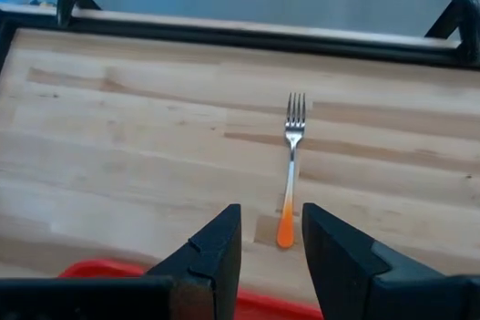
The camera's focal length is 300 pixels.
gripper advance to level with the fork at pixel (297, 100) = 0.33 m
